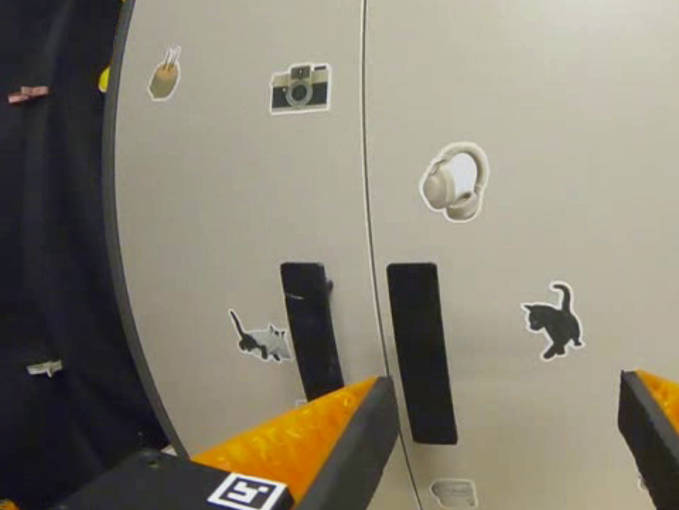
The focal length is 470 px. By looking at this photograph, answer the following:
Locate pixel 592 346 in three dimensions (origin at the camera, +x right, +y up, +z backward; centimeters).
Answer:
(14.8, -7.0, -24.2)

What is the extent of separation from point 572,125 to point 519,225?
73mm

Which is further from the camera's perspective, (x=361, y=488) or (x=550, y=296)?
(x=550, y=296)

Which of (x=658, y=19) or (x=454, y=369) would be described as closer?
(x=658, y=19)

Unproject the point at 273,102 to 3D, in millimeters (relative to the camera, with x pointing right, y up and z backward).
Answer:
(-51, 114, -296)

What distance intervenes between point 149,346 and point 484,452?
12.33 inches

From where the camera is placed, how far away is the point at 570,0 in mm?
202

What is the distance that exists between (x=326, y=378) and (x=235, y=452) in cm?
18.5

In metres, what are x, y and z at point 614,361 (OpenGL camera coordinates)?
(0.162, -0.084, -0.238)

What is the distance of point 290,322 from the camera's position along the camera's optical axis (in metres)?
0.293

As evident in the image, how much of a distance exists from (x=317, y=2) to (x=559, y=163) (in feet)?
0.679

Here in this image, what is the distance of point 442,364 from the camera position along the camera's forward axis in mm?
266

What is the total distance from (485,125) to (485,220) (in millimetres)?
63

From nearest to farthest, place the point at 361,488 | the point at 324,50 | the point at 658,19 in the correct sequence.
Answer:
the point at 361,488, the point at 658,19, the point at 324,50

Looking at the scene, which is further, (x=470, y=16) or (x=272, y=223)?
(x=272, y=223)

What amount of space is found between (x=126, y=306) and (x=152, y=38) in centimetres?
27.0

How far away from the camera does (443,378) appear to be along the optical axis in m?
0.267

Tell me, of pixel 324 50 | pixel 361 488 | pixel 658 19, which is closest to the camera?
pixel 361 488

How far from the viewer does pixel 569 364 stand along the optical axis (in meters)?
0.250

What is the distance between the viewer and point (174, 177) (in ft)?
1.144

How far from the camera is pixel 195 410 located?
1.345 ft

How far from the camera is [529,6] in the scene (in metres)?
0.213

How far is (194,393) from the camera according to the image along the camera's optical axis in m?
0.402
